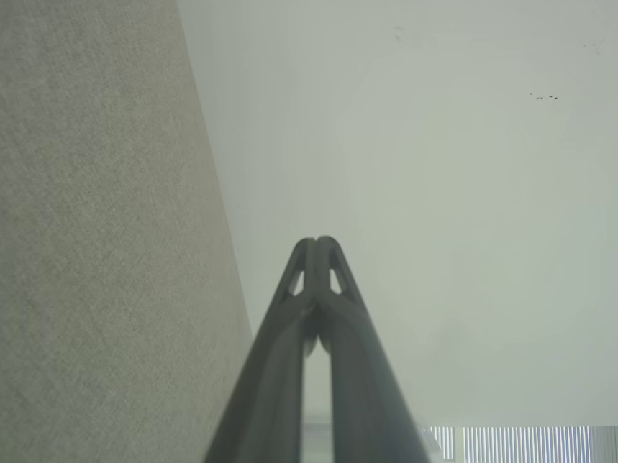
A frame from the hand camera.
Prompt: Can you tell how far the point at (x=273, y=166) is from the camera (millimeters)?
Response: Around 649 mm.

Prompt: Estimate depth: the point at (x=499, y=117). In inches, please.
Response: Somewhere near 22.4 in.

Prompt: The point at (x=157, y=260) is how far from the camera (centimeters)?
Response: Looks like 27.3 cm.

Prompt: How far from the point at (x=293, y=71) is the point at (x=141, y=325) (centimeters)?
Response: Straight line: 44.1 cm.

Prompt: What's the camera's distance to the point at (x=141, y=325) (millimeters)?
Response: I'd estimate 254 mm.

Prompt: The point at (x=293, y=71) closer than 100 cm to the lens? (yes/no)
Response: Yes

